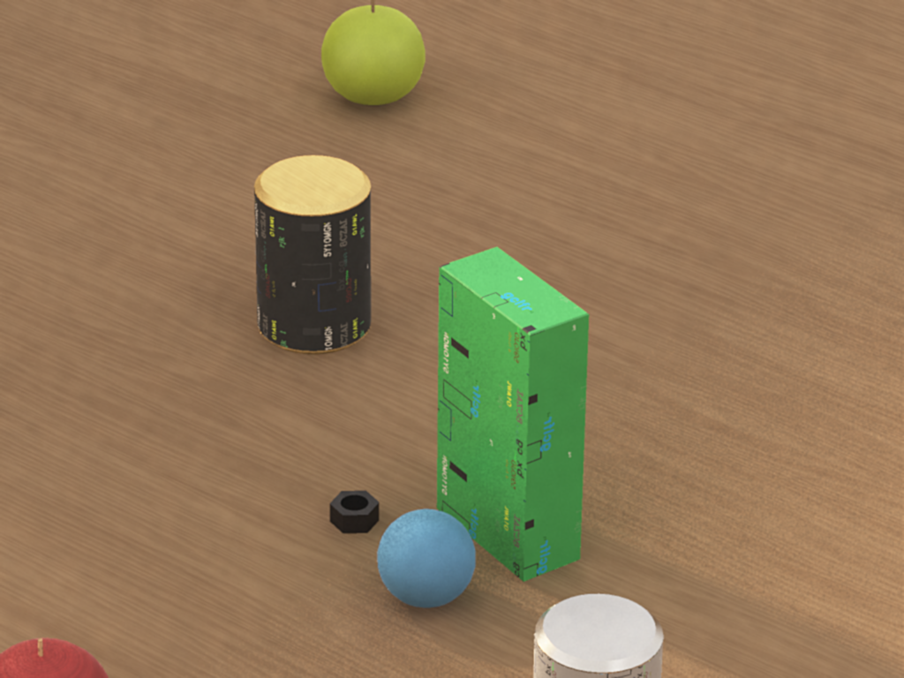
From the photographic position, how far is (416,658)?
1956 mm

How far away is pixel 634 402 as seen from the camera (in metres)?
2.186

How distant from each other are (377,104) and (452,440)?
20.64 inches

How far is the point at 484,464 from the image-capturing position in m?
2.016

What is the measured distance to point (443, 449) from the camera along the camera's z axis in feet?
6.733

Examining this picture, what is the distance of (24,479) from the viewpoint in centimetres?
210.4

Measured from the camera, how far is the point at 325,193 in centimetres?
218.5

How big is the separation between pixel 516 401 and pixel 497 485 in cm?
6.9

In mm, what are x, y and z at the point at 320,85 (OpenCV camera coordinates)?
(-97, -187, 2548)

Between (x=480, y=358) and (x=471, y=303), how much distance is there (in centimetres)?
3.4

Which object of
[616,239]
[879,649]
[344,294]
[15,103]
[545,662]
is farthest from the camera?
[15,103]

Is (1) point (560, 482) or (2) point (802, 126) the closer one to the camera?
(1) point (560, 482)

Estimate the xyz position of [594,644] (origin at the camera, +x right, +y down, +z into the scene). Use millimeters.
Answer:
(73, 156, 1765)

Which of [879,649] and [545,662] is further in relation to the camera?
[879,649]

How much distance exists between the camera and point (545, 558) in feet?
6.626

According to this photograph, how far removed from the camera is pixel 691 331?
7.411 feet

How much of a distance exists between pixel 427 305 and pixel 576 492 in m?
0.308
